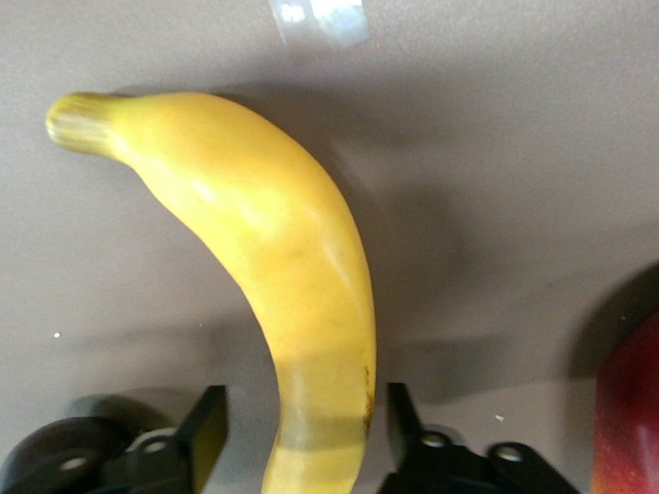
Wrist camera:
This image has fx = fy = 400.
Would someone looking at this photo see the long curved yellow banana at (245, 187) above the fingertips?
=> Yes.
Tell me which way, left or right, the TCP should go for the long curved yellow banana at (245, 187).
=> Easy: left.
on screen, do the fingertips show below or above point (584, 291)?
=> The fingertips appear below point (584, 291) in the photo.
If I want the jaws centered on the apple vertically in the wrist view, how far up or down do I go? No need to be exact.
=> Shift 3 millimetres down to line up.
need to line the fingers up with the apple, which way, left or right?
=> Pretty sure it's right.
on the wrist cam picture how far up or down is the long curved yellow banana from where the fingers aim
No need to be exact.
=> The long curved yellow banana is 84 millimetres up.
